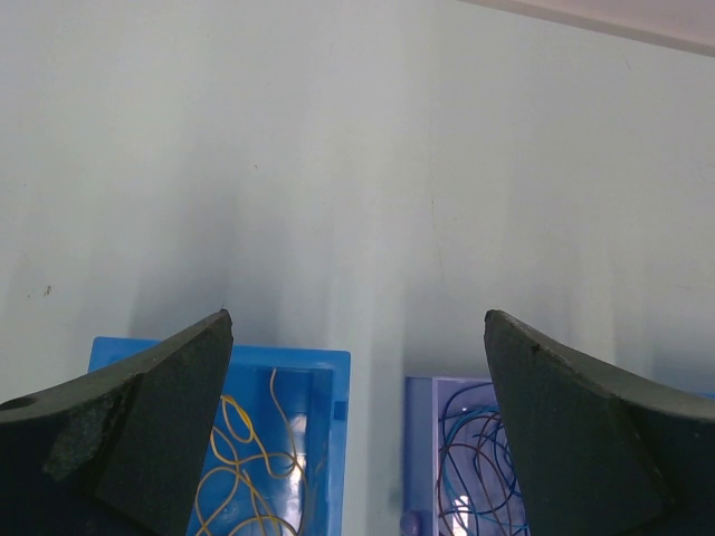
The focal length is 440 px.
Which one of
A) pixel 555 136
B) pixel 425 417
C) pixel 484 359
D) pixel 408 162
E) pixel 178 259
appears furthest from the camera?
pixel 555 136

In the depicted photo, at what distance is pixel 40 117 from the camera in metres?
0.38

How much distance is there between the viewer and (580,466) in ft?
0.28

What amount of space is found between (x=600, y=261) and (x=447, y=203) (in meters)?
0.18

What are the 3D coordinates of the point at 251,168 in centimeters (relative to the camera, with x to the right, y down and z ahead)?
(-10.2, -9.6, 40.5)

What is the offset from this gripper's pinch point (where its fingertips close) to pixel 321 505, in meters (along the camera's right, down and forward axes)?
(-0.023, 0.129, 0.122)

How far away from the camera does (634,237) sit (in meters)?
0.47

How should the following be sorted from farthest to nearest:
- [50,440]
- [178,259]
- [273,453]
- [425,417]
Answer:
[178,259]
[273,453]
[425,417]
[50,440]

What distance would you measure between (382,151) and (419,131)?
0.156 ft

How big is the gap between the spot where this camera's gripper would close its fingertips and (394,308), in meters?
0.26

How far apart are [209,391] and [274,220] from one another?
0.29m

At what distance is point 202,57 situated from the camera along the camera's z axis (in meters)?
0.42

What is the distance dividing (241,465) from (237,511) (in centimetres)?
3.4

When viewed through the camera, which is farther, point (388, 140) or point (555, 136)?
point (555, 136)

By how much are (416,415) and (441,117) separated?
299 millimetres

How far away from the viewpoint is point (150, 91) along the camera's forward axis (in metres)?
0.40

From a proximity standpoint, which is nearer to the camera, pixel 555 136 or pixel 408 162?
pixel 408 162

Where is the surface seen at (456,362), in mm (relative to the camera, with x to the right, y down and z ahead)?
(88, 84, 402)

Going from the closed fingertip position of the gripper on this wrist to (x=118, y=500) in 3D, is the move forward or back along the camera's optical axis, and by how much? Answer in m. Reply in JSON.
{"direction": "back", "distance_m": 0.069}

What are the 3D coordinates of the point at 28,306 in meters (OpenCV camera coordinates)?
(-0.266, 0.028, 0.345)

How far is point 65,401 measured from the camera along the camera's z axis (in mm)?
77

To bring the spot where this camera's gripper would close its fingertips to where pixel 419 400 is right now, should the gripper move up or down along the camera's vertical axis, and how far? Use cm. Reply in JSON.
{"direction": "down", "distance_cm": 8.5}

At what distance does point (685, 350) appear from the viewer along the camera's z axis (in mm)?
451

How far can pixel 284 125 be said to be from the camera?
1.379 ft

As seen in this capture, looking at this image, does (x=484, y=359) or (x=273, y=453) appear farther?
(x=484, y=359)

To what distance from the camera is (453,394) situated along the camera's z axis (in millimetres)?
391

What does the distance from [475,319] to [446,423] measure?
99 millimetres
